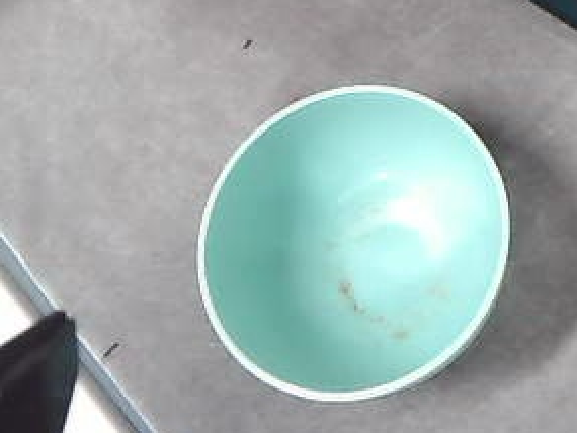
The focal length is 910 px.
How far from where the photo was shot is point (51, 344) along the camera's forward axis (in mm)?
117

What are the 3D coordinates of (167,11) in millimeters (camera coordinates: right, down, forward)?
(-64, -109, 477)

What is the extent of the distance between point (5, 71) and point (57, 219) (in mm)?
101

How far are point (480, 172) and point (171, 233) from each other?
158mm

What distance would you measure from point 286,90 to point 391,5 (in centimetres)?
6.5

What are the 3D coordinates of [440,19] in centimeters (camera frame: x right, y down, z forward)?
(7.1, -9.2, 41.7)

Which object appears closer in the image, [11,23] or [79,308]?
[79,308]

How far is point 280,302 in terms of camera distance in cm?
37.5

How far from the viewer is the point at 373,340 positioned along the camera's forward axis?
1.230ft

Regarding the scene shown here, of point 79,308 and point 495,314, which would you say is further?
point 79,308

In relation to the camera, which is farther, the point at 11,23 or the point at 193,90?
the point at 11,23

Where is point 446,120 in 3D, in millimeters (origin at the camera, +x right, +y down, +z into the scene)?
(60, -36, 340)

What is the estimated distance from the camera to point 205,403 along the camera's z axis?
1.314ft

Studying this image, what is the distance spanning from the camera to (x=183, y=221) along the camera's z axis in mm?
434

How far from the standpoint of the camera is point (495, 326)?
366mm

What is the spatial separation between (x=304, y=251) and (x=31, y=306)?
0.472 ft

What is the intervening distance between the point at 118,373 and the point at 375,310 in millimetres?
120

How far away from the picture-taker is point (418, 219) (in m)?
0.388

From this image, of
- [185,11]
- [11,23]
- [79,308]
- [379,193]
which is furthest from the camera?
[11,23]

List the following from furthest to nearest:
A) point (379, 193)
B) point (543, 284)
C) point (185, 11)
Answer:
point (185, 11) > point (379, 193) > point (543, 284)

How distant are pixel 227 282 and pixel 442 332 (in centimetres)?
8.6

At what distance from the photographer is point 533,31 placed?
398mm

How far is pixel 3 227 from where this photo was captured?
468mm
